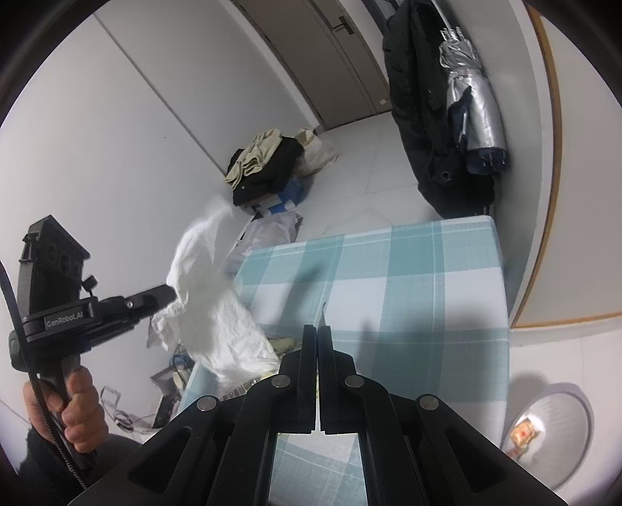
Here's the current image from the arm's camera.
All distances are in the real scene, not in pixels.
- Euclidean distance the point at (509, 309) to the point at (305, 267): 39.4 cm.
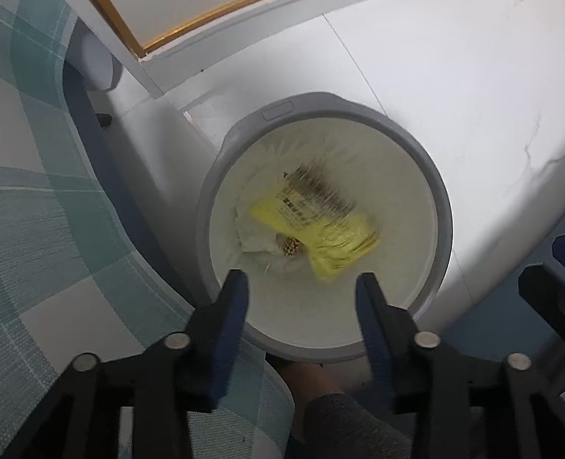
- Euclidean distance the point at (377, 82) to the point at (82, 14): 42.2 cm.
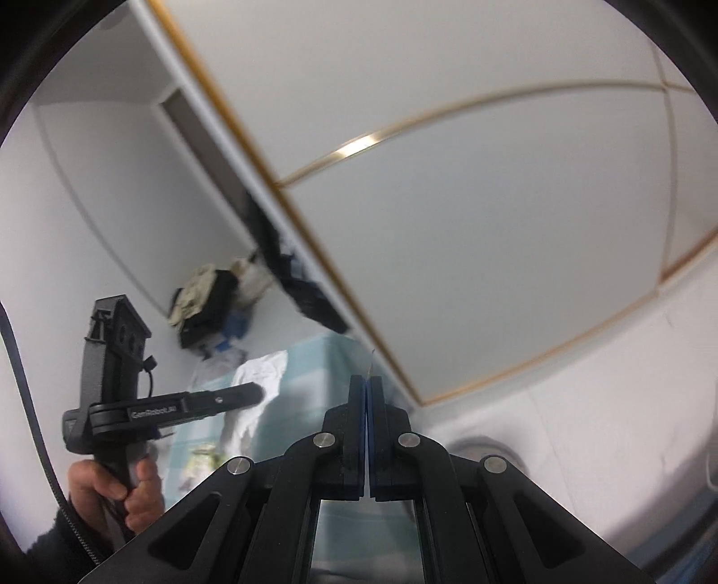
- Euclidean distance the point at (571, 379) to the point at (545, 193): 52.6 cm.
